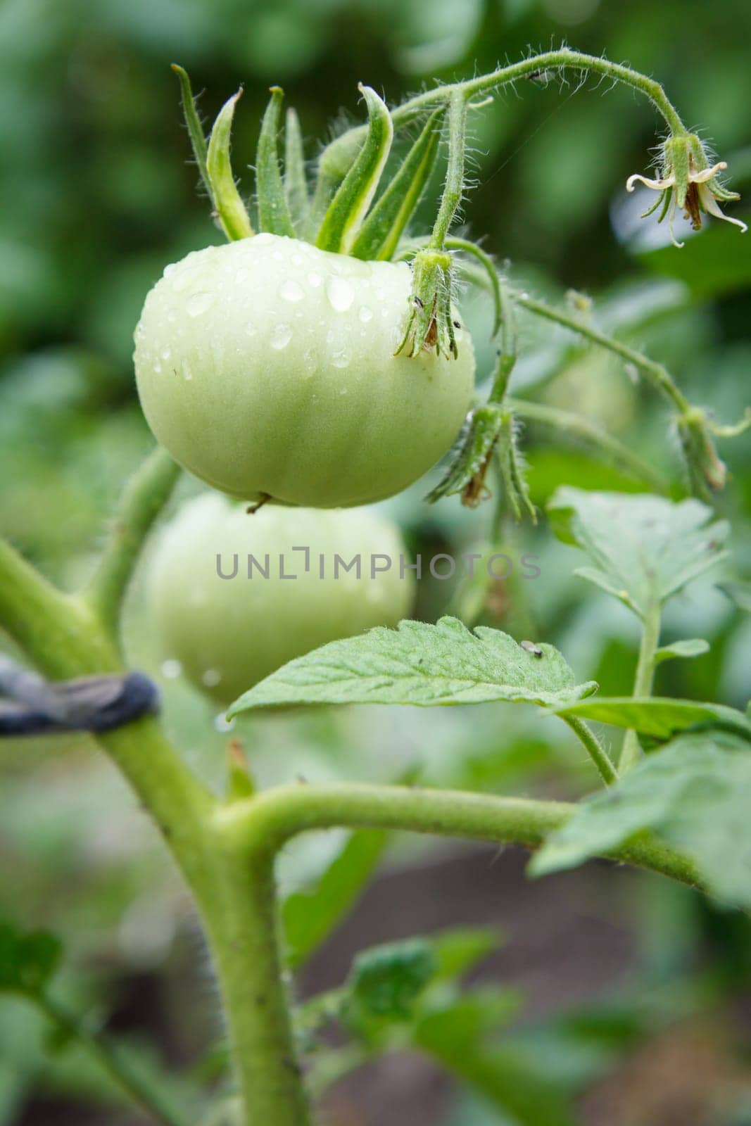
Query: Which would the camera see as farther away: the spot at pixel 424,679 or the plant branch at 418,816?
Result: the plant branch at 418,816
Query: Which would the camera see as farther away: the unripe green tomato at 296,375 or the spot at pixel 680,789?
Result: the unripe green tomato at 296,375
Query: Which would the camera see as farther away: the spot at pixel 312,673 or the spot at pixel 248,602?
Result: the spot at pixel 248,602
